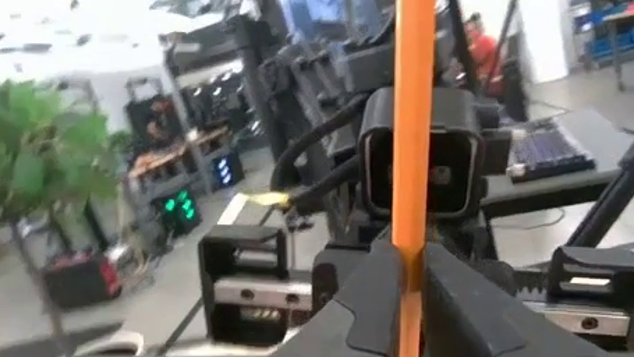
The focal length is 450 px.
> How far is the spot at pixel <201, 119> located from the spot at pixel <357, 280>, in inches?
approximately 220 in
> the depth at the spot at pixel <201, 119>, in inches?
approximately 215 in
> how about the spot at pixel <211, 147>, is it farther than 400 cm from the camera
yep
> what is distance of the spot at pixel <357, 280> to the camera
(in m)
approximately 0.08 m
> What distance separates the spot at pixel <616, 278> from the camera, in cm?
approximately 16 cm
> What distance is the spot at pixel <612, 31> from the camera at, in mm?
approximately 4651 mm
